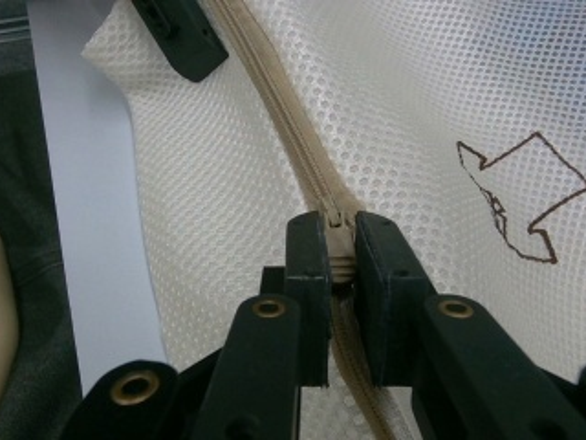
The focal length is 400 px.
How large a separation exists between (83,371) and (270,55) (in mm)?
125

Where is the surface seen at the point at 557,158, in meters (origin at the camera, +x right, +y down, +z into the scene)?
(0.128, -0.030, 0.187)

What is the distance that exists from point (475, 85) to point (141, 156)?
0.172 m

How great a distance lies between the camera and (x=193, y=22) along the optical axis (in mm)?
179

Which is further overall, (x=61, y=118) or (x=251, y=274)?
(x=61, y=118)

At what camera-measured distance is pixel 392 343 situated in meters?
0.075

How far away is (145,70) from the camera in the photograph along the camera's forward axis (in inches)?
7.71

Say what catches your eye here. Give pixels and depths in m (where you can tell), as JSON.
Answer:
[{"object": "drawing", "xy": [522, 195], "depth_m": 0.183}, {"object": "mesh", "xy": [467, 94]}]

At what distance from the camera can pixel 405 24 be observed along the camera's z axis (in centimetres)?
21.8

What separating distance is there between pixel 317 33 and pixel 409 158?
0.212 feet

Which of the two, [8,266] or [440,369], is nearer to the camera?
[440,369]

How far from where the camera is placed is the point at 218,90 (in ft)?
0.593

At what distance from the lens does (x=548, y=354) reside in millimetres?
154

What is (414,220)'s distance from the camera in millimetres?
106

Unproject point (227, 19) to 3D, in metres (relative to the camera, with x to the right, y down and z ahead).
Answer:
(-0.026, -0.081, 0.161)

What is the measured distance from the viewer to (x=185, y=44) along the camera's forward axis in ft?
0.597

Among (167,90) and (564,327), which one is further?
(167,90)

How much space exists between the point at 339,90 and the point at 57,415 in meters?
0.208
